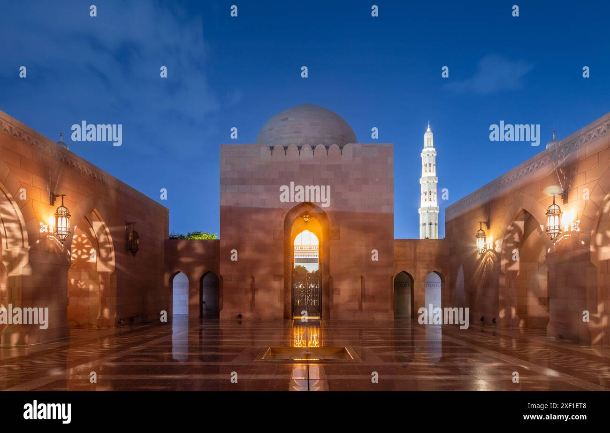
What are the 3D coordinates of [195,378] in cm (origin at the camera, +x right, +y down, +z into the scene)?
(-173, 255, 723)

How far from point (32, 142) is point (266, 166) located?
9.92 m

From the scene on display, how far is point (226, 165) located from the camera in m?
20.0

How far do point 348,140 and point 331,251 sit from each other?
5.66 m

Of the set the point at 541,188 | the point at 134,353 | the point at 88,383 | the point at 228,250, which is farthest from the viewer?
the point at 228,250

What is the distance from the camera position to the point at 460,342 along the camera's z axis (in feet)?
39.1

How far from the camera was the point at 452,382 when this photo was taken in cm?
688

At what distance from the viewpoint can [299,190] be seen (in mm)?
20016

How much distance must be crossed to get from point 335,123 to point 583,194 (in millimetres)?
12430

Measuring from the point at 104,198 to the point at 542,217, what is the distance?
1405cm

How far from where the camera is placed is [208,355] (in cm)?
960

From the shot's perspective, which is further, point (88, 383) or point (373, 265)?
point (373, 265)

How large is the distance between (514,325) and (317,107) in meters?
12.9

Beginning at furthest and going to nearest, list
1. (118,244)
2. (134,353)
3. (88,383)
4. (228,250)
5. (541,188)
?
1. (228,250)
2. (118,244)
3. (541,188)
4. (134,353)
5. (88,383)

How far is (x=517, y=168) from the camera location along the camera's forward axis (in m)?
14.8

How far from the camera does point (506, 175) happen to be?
15570mm

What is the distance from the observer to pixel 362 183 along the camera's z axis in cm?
2003

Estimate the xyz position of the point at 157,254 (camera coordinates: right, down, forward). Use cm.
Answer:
(-678, 176, 2111)

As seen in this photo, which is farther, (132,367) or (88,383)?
(132,367)

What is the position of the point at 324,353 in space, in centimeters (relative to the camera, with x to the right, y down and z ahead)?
(44, 320, 1072)

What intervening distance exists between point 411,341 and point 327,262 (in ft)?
27.1

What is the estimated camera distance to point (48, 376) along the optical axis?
738 cm

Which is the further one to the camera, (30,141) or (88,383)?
(30,141)
